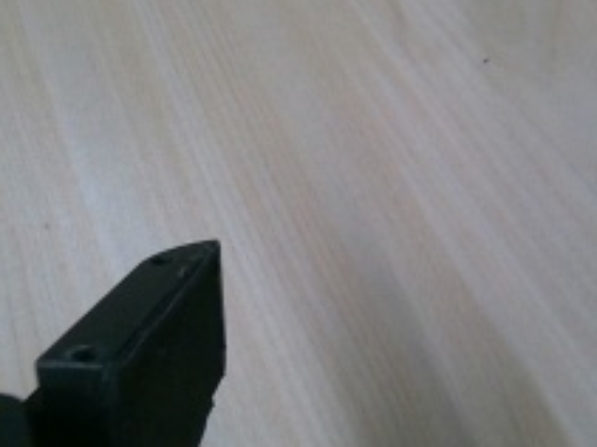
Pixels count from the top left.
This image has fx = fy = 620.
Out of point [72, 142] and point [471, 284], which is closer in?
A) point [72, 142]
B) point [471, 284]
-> B) point [471, 284]
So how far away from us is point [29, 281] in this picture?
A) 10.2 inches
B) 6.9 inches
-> B) 6.9 inches
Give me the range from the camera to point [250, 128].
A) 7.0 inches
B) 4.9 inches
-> A) 7.0 inches
